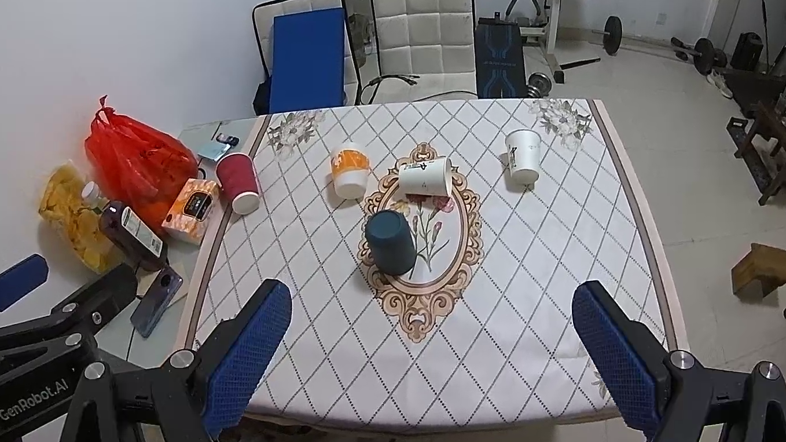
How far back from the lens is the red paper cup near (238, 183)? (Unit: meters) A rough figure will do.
That's 0.65 meters.

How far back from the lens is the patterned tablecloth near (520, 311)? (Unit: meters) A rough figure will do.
That's 0.52 meters.

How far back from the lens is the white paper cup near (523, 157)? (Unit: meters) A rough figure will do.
That's 0.65 meters.

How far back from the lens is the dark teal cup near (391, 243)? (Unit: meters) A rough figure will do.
That's 0.51 meters.

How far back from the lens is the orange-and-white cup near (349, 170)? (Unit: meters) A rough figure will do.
That's 0.65 meters.

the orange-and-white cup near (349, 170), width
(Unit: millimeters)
Around 73 millimeters, I'd say.

